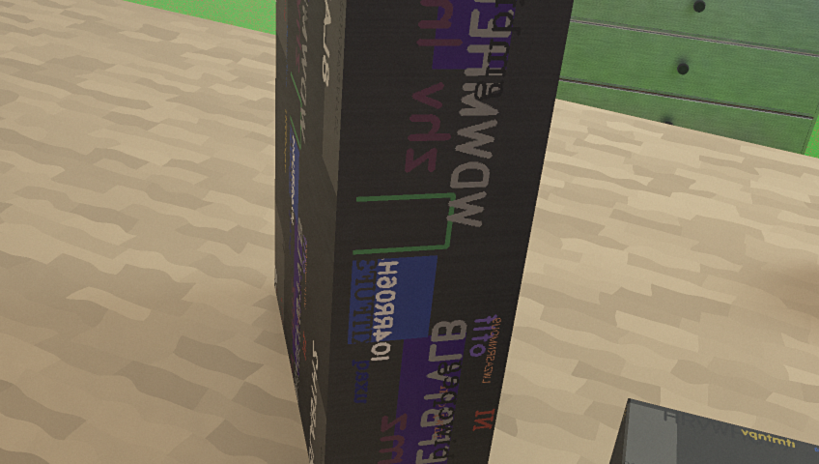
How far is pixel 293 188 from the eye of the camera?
341 millimetres

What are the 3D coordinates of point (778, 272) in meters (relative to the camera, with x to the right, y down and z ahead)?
(0.221, 0.024, 0.499)

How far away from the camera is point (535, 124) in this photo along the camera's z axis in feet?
0.806

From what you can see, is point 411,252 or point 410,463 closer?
point 411,252

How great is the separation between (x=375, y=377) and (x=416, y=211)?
0.064 m

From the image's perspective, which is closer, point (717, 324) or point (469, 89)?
point (469, 89)

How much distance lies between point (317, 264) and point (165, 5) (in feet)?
11.092

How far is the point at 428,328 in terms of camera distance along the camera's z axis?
27.6cm

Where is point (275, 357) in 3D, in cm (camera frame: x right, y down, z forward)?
(-6.3, 5.9, 39.2)

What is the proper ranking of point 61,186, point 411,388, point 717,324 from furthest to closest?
1. point 61,186
2. point 717,324
3. point 411,388

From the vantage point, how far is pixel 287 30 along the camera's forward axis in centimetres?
33.1

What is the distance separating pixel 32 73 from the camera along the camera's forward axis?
664 mm

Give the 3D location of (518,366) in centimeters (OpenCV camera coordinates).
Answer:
(5.2, 6.5, 40.1)

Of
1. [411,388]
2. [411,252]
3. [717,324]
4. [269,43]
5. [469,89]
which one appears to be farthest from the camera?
[269,43]

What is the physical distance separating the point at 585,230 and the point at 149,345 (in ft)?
0.892

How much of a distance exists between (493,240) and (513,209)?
0.47 inches

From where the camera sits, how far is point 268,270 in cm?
45.4

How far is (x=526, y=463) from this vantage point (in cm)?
34.7

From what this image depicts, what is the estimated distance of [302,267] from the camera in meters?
0.324

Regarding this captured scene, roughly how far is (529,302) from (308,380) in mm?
163

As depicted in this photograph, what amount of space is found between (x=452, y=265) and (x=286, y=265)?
135 millimetres

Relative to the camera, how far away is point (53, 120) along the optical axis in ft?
1.948

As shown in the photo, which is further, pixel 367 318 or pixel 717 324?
pixel 717 324
